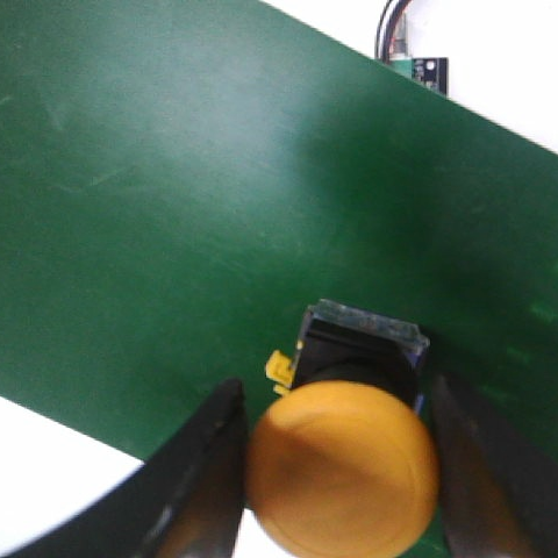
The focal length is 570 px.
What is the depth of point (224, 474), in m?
0.091
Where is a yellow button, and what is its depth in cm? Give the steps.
Position in the image: (343, 459)
Edge pixels: (247, 469), (437, 469)
Apparent size = 437 - 247 = 190 px
True size: about 3.5 cm
Distance from the camera = focal length * true size / apparent size = 570 * 3.5 / 190 = 10.5 cm
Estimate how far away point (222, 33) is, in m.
0.165
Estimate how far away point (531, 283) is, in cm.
17.5
